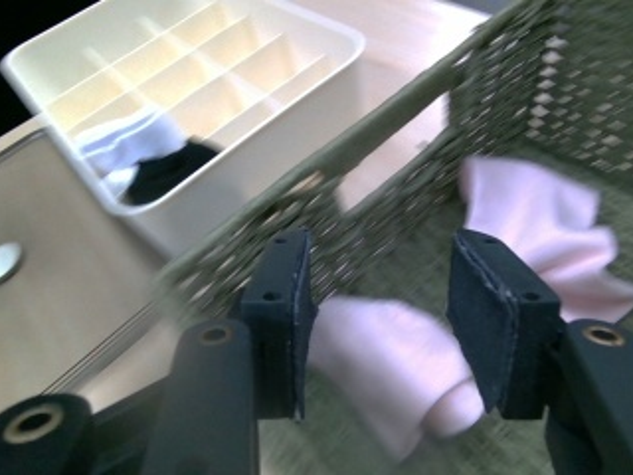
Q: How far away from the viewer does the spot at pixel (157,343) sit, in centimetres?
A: around 28.5 centimetres
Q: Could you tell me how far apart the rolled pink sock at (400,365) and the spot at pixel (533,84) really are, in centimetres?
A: around 20.0 centimetres
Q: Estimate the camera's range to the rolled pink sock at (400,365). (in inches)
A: around 7.7 inches
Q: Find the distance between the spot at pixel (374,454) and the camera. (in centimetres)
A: around 21.3 centimetres
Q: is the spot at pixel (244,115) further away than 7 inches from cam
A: yes
